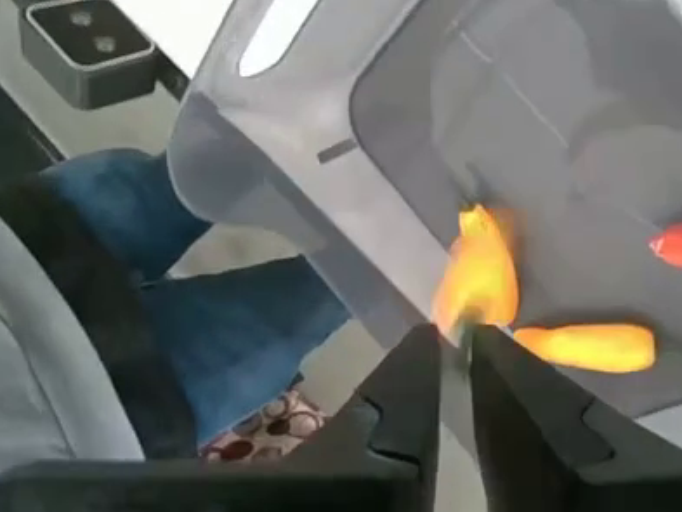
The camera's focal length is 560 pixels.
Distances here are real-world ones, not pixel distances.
line length the spot at (120, 77) to the spot at (460, 195):
0.175m
the spot at (545, 37) depth from viewpoint:
0.174m
lens-to-spot at (460, 195) distance:
0.221m
farther from viewpoint the spot at (120, 77) vs the spot at (660, 353):
The spot at (120, 77)
far object the spot at (184, 73) vs the spot at (488, 176):
The spot at (184, 73)
straight-line distance the spot at (660, 353) to the spot at (488, 176):
0.092m
distance camera to the spot at (393, 30):
0.207m
